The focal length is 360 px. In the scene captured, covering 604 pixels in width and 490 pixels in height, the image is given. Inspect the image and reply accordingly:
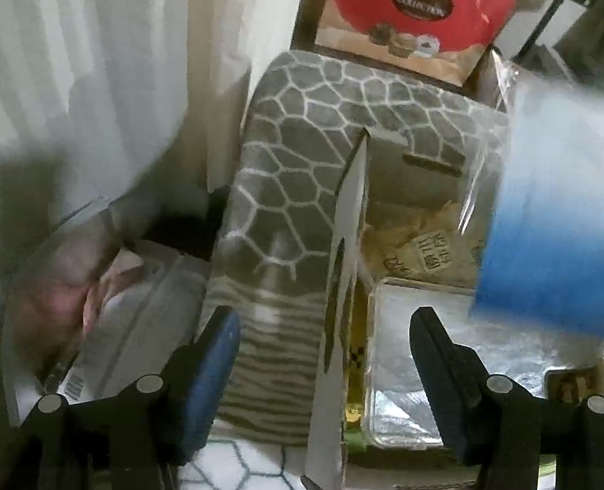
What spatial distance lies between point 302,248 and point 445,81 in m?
0.623

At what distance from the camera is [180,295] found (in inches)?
18.95

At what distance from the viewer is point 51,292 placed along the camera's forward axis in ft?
1.248

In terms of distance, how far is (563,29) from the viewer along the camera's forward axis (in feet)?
2.605

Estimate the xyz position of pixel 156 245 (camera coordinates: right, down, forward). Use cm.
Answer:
(-22.1, 0.3, 51.9)

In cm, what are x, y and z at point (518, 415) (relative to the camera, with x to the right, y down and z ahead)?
(4.6, 3.8, 6.2)

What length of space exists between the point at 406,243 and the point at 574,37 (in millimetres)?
1244

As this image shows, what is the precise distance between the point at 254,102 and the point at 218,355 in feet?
0.750

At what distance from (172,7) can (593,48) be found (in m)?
1.196

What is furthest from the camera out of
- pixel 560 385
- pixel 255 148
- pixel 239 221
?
pixel 255 148

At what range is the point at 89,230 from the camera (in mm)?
422

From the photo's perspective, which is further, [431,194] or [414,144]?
[414,144]

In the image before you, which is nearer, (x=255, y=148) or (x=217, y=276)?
(x=217, y=276)

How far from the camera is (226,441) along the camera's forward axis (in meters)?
0.160

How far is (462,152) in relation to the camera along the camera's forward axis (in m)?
0.283

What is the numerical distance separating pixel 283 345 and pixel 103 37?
292mm

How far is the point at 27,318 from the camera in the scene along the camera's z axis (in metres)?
0.331

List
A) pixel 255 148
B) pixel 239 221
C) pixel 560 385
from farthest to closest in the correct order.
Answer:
pixel 255 148 → pixel 239 221 → pixel 560 385

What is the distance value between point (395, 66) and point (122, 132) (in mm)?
525

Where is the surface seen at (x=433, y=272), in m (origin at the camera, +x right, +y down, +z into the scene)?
(0.062, 0.014, 0.163)

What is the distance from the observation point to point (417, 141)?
277mm

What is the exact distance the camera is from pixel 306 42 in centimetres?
60.6

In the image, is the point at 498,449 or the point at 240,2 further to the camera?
the point at 240,2
